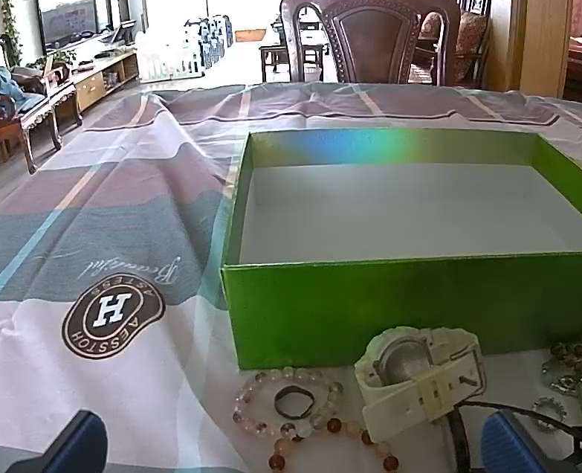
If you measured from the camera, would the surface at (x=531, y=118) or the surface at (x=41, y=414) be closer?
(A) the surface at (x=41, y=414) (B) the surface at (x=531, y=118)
(A) the surface at (x=41, y=414)
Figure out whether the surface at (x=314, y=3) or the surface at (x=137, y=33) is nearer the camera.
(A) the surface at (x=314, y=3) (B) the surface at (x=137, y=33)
(A) the surface at (x=314, y=3)
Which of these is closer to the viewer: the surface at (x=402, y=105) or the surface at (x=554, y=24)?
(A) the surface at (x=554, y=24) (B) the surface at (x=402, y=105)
(B) the surface at (x=402, y=105)
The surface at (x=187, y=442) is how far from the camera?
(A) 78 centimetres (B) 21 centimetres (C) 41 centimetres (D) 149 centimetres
(B) 21 centimetres
